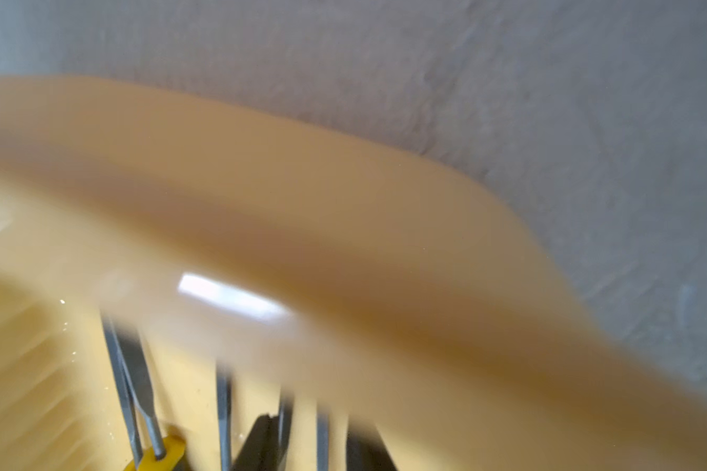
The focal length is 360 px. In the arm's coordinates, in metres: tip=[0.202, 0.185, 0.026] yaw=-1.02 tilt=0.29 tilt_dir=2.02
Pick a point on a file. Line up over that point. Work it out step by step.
File: at (323, 450)
Going straight down, the gripper lands at: (331, 391)
Error right in the picture ≈ -0.001 m
Error up in the picture ≈ -0.022 m
Picture right, in the arm's axes = (cos(yaw), sin(yaw)) = (cos(-1.02), sin(-1.02)) = (0.523, -0.852)
Picture up, in the arm's axes = (-sin(yaw), cos(yaw)) = (0.852, 0.523)
Move = error right × picture right + error up × picture up = -0.001 × (0.523, -0.852) + (-0.022) × (0.852, 0.523) = (-0.019, -0.011) m
Target = tip + move = (0.202, 0.185) + (-0.019, -0.011) = (0.183, 0.174) m
Distance to move = √((-0.019)² + (-0.011)²) = 0.022 m
Lined up before the move (within 0.02 m)? 0.022 ≥ 0.02, so no
